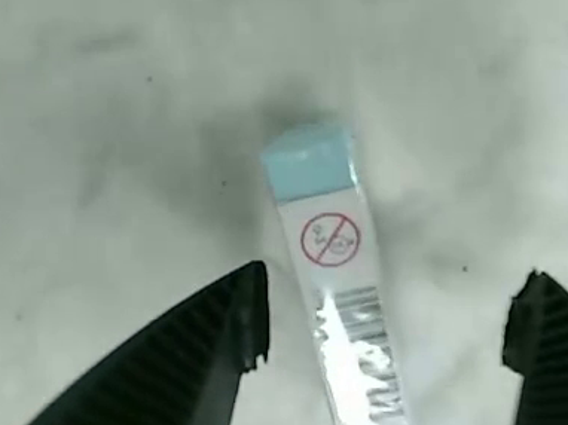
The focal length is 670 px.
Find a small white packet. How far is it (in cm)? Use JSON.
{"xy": [335, 280], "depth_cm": 11.8}
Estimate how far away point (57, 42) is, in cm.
11.6
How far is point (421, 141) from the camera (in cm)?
12.3
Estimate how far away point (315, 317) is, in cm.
12.1
